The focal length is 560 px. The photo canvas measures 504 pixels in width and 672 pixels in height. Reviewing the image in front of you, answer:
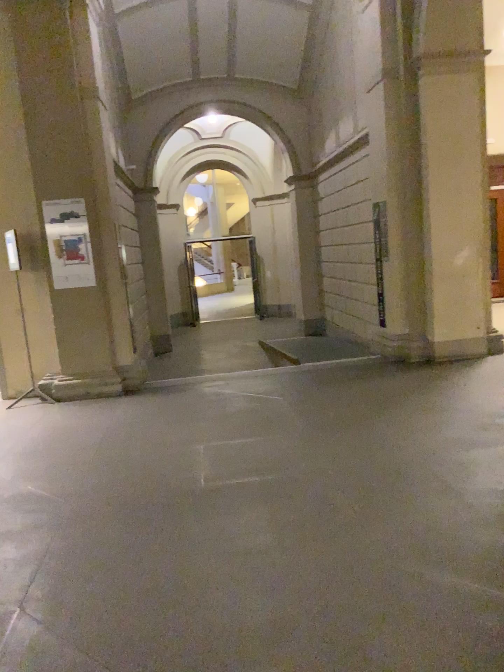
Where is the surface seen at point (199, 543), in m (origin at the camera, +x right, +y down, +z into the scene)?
(-0.25, 1.06, 2.75)

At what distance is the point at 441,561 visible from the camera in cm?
242

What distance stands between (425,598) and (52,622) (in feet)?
4.89

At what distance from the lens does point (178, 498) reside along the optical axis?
3.26 metres

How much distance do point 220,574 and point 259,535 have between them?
36cm

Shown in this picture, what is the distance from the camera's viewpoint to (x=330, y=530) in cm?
276

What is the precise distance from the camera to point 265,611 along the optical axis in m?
2.20

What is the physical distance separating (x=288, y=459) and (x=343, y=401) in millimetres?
1330

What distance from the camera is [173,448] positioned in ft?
13.4

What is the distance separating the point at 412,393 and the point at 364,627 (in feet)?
10.3

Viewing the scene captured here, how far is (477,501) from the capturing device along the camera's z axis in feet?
9.54

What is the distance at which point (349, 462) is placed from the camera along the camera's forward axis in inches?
141

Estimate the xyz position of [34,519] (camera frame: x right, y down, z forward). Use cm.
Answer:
(-123, 108, 315)

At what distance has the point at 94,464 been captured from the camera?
154 inches

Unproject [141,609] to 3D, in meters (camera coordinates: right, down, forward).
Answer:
(-0.45, 1.15, 2.29)

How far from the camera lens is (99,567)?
2611 millimetres
